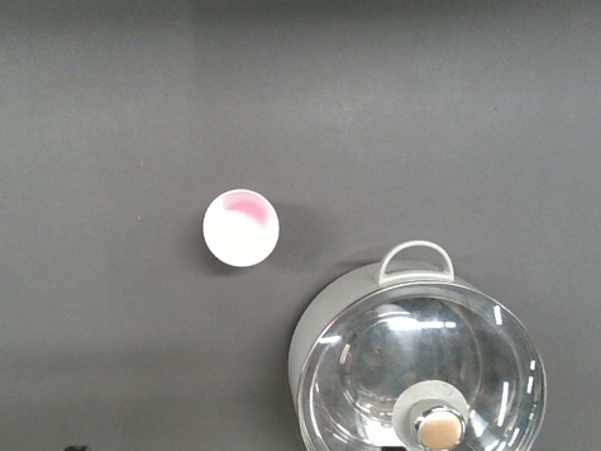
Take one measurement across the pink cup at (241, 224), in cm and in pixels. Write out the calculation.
Physical size ≈ 8.4 cm
Edges: (241, 189), (241, 267)
Size in pixels = 267 - 189 = 78 px
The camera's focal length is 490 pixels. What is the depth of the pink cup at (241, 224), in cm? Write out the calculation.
Distance from the camera = focal length · physical size / size in pixels = 490 · 8.4 / 78 = 52.8 cm
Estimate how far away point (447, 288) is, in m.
0.46
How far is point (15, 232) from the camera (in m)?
0.58
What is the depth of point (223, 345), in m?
0.60
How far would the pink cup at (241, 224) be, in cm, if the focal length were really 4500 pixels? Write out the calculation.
Distance from the camera = focal length · physical size / size in pixels = 4500 · 8.4 / 78 = 484.6 cm
